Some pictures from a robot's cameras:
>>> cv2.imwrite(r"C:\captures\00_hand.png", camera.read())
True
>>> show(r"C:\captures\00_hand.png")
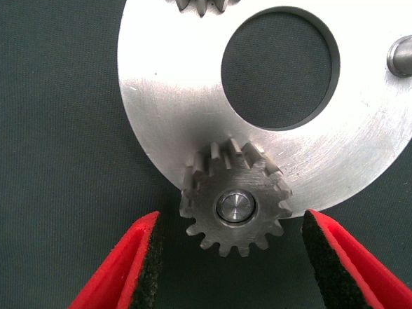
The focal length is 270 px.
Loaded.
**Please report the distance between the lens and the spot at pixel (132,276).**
Approx. 6.5 cm.

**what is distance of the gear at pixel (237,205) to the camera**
Approx. 9.8 cm.

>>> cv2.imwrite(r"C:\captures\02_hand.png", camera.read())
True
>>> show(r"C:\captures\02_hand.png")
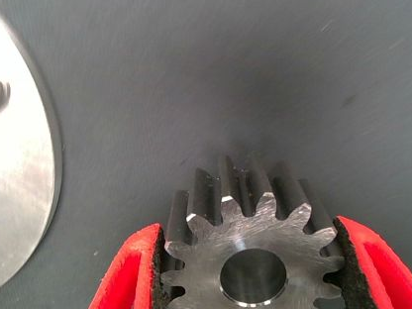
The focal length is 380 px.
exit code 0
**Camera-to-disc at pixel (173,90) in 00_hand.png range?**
Approx. 11.4 cm.

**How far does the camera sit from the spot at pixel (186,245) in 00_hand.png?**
Approx. 14.1 cm.

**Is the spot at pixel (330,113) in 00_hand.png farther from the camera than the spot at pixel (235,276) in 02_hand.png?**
Yes.

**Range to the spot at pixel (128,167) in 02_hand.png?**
Approx. 13.1 cm.

